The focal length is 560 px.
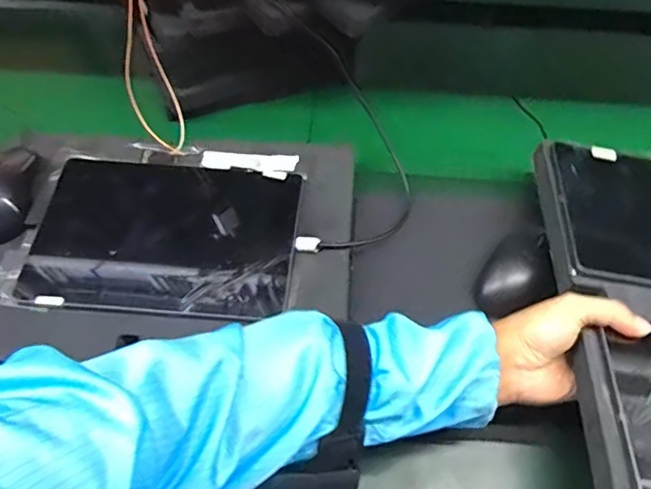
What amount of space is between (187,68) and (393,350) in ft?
1.30

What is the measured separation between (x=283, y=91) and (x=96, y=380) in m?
0.47

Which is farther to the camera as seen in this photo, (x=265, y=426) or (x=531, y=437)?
(x=531, y=437)

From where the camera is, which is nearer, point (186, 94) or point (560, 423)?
point (560, 423)

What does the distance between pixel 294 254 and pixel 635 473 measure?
325 millimetres

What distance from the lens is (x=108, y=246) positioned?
1.798 ft

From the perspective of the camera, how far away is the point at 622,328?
0.43 metres

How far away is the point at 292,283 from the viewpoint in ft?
1.72

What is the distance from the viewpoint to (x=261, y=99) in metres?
0.70

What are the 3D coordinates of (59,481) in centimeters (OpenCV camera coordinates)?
(-12.5, 11.1, 26.8)

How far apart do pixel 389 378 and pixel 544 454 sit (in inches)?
7.35

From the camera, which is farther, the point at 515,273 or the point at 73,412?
the point at 515,273

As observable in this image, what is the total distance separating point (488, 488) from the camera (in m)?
0.47

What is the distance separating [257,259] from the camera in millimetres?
536

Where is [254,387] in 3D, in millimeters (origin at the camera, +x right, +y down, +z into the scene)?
(-45, 91, 363)

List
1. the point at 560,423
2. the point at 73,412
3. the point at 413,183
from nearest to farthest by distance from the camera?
the point at 73,412
the point at 560,423
the point at 413,183

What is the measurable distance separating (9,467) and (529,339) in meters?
0.35

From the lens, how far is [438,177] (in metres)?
0.62

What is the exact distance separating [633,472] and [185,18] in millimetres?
569

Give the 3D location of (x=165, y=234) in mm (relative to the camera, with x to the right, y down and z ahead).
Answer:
(-156, -10, 556)

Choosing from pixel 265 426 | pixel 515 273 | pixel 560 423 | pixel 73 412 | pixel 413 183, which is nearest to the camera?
pixel 73 412

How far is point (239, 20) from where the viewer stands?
586 mm

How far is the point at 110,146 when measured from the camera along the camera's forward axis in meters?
0.61
